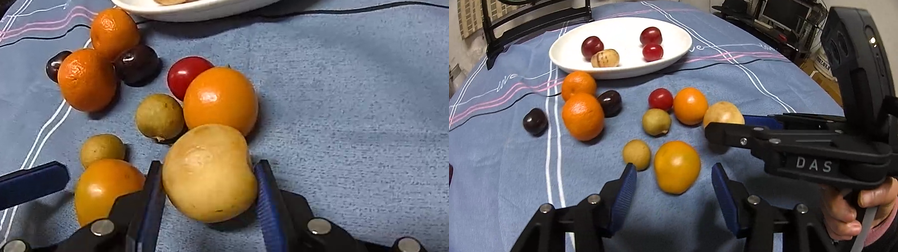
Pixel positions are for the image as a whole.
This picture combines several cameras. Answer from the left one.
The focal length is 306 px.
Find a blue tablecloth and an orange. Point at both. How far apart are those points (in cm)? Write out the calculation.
Blue tablecloth: at (390, 115), depth ≈ 12.7 cm
Orange: at (221, 98), depth ≈ 13.8 cm
Gap across the image ≈ 8.1 cm
Depth gap = 13.8 - 12.7 = 1.1 cm
Total distance = √(gap across the image² + depth gap²) = √(8.1² + 1.1²) = 8.2 cm
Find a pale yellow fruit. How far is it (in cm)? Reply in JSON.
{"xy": [209, 173], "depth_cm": 10.2}
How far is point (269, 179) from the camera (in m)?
0.105
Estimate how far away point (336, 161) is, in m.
0.127
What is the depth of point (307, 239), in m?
0.074
